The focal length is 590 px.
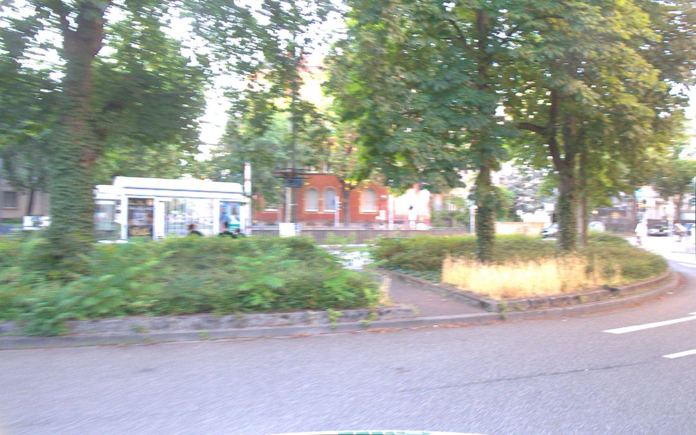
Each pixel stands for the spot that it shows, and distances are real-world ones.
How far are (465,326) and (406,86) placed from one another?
4.87 meters

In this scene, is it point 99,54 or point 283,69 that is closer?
point 99,54

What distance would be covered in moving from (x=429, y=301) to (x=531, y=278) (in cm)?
193

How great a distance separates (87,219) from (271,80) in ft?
16.9

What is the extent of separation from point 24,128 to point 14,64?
1.04 metres

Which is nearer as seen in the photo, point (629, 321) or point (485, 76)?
point (629, 321)

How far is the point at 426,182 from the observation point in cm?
1092

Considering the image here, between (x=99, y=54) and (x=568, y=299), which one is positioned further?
(x=568, y=299)

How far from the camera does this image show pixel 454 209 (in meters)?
68.1

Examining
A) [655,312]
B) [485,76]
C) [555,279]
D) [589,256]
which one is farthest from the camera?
[589,256]

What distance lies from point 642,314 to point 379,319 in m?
4.93

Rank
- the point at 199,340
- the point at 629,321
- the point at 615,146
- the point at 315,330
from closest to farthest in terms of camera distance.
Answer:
the point at 199,340 < the point at 315,330 < the point at 629,321 < the point at 615,146

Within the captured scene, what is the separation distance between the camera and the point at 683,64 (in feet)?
46.0

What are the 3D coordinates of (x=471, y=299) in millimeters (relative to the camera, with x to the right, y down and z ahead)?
(2134, 1471, 10588)

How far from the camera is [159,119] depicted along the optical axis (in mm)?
10802

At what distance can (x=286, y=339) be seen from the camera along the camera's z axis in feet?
25.6

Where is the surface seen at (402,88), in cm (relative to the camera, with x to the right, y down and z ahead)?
(95, -232, 1134)

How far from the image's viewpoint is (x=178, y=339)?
7.58m

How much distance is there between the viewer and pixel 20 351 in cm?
690

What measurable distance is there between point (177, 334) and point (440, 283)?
6.09 metres

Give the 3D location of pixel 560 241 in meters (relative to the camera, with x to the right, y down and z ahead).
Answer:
(6.49, 0.81, 18.36)

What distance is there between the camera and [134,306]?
789cm

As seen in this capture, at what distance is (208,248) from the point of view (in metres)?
11.9
